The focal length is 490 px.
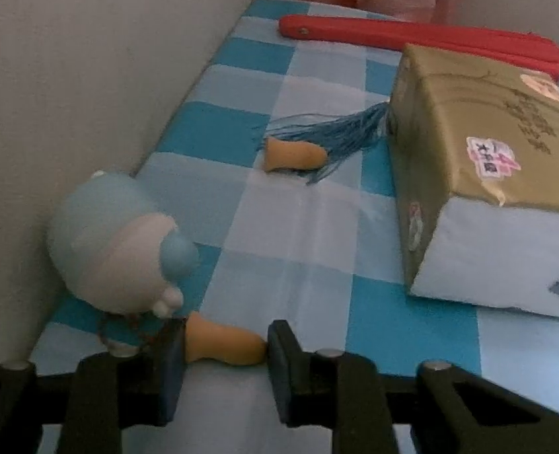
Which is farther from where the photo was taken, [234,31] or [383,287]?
[234,31]

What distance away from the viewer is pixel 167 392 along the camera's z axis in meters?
0.104

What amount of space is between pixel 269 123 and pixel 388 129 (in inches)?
2.74

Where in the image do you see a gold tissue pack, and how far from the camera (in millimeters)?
(499, 174), 164 millimeters

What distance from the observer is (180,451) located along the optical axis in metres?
0.140

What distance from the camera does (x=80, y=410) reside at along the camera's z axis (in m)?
0.076

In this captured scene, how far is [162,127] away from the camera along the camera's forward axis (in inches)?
10.55

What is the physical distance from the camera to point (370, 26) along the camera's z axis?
39.8 centimetres

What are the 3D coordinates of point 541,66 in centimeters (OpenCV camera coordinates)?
(24.9, -14.7, 39.8)

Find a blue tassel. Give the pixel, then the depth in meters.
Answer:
(355, 129), 0.282 meters

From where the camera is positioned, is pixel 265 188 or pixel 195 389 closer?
pixel 195 389

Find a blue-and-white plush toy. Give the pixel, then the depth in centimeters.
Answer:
[122, 250], 15.2 centimeters

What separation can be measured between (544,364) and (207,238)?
0.508ft

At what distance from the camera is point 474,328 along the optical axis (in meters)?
0.190

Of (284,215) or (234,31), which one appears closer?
(284,215)

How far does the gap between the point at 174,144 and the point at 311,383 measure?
185 millimetres

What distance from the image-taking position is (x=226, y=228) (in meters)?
0.217

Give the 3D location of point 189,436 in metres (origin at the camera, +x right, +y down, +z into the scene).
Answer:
(-0.027, 0.067, 0.145)

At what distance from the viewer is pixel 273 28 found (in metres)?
0.401

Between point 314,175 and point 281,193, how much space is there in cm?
2.3
